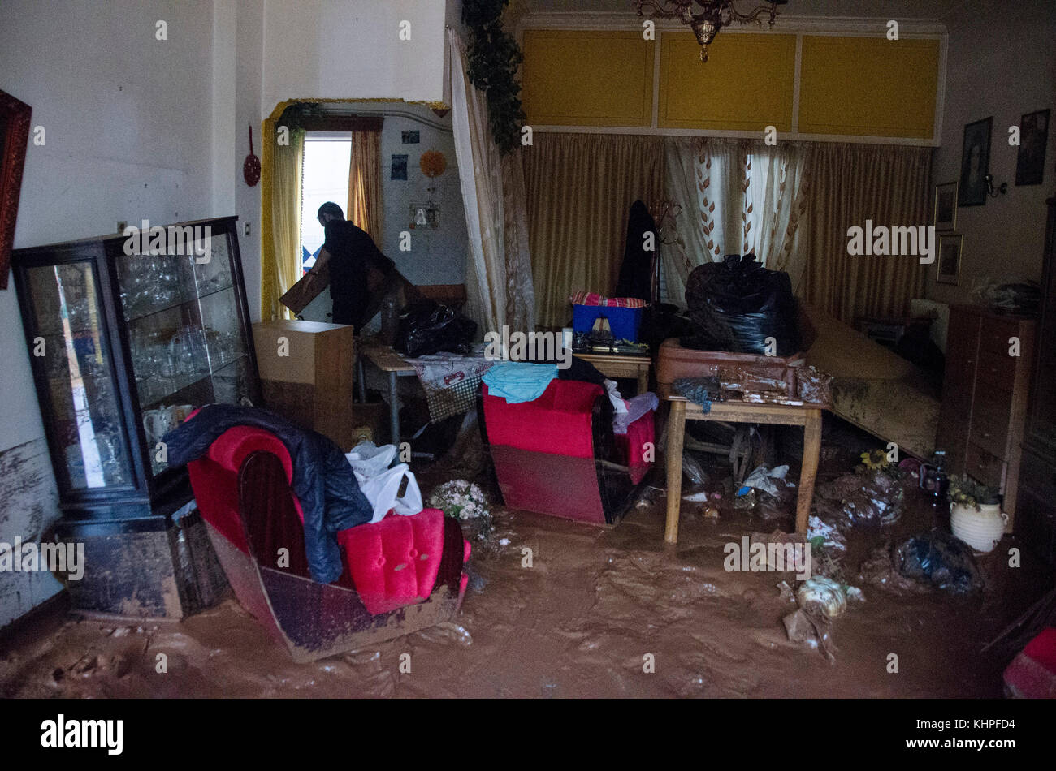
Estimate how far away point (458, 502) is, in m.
4.281
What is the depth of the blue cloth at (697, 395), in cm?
415.2
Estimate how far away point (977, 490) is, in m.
4.359
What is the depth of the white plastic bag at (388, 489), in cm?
324.0
